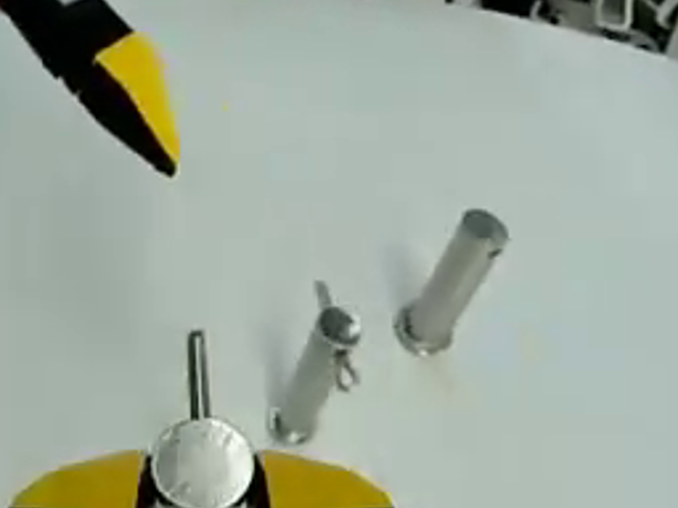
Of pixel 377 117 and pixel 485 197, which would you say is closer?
pixel 485 197

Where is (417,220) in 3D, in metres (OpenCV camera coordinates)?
(0.042, -0.017, 0.298)

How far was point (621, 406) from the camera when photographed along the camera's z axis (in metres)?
0.245

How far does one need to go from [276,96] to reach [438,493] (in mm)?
257

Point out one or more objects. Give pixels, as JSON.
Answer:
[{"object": "held cotter pin", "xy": [197, 369]}]

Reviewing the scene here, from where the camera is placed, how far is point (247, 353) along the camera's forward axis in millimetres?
215

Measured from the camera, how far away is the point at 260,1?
46.4 centimetres

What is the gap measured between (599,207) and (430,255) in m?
0.160

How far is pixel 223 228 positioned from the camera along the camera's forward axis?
258mm

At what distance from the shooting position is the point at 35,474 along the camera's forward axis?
0.513 feet

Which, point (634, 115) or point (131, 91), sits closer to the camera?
point (131, 91)

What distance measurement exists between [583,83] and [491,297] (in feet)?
1.162

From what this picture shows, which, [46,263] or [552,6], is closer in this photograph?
[46,263]

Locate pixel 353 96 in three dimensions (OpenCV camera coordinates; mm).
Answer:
(13, -106, 375)

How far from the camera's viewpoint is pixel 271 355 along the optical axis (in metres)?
0.218

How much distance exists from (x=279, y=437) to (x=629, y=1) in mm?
2646

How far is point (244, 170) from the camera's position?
11.46 inches

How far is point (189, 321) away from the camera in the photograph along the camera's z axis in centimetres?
21.8
